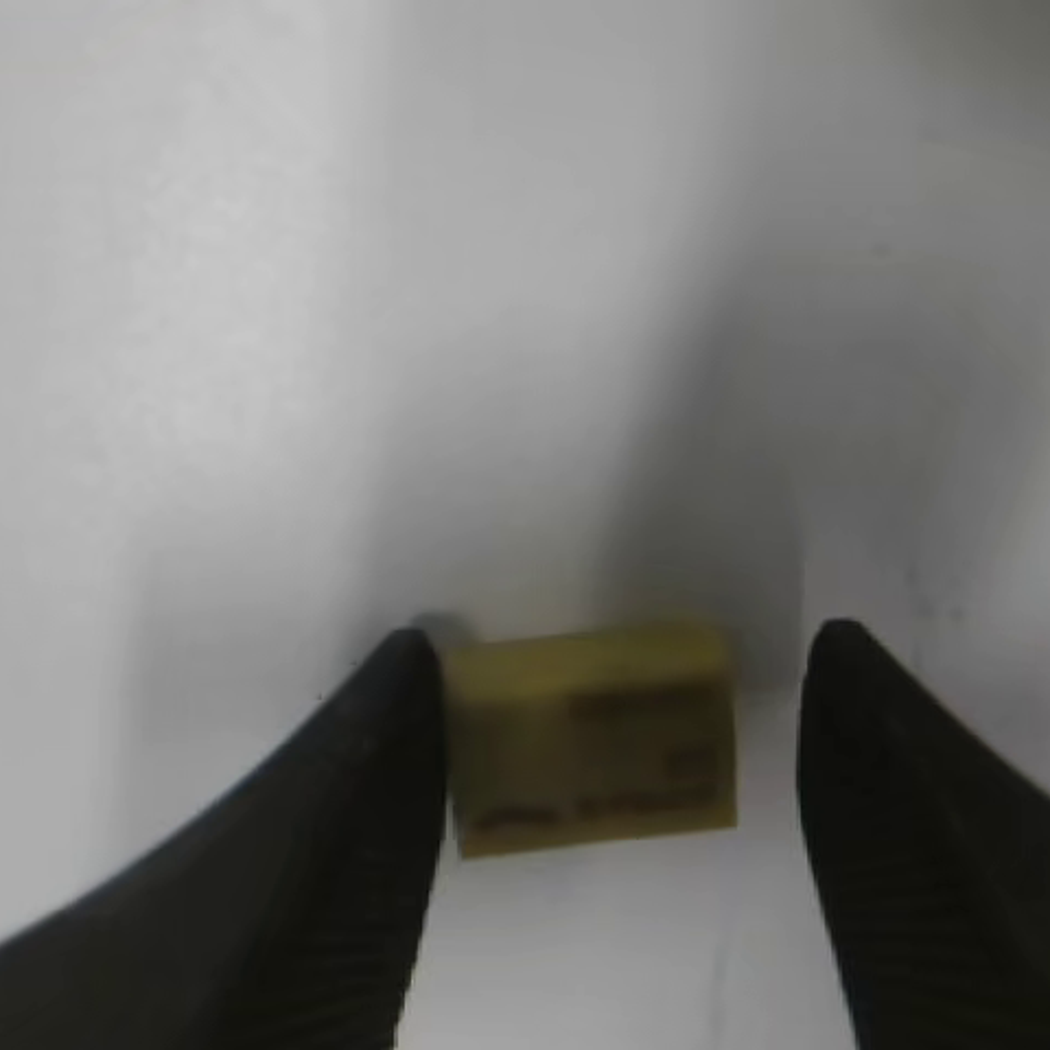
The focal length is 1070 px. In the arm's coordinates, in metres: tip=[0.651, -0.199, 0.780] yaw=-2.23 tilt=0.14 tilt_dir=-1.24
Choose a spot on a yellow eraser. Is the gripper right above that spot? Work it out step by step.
Yellow eraser: pixel (585, 738)
Going straight down, the gripper lands at: (630, 709)
Gap right in the image ≈ -0.005 m
Gap up in the image ≈ 0.001 m
Image right, in the arm's axes = (cos(yaw), sin(yaw)) = (cos(-2.23), sin(-2.23)) = (-0.612, -0.790)
Image up, in the arm's axes = (-sin(yaw), cos(yaw)) = (0.790, -0.612)
Move = gap right × image right + gap up × image up = -0.005 × (-0.612, -0.790) + 0.001 × (0.790, -0.612) = (0.004, 0.003) m
Goal = tip + move = (0.651, -0.199) + (0.004, 0.003) = (0.655, -0.196) m
Length of the move = √(0.004² + 0.003²) = 0.005 m
Lined up (within 0.02 m)? 0.005 < 0.02, so yes
